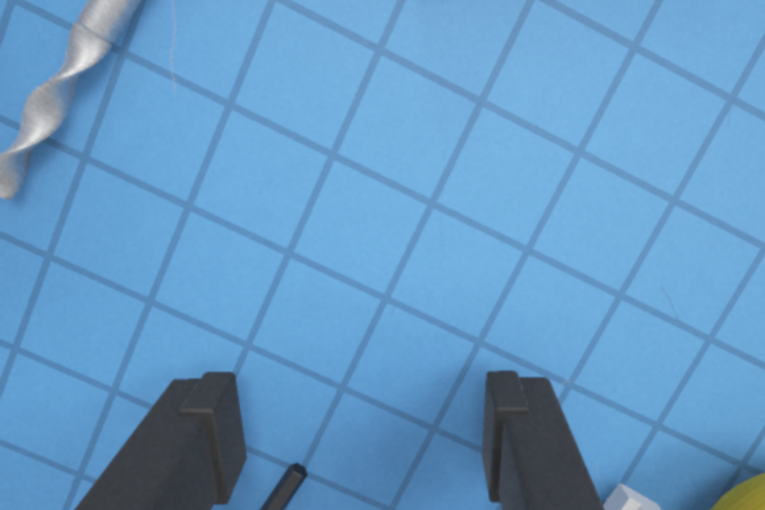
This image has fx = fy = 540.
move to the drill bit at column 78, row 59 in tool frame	Left 0.058 meters / up 0.080 meters / forward 0.015 meters
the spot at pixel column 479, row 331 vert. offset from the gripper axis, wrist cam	Up 0.018 meters
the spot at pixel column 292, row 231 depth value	0.128 meters
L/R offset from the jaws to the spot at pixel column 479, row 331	Right 0.028 meters
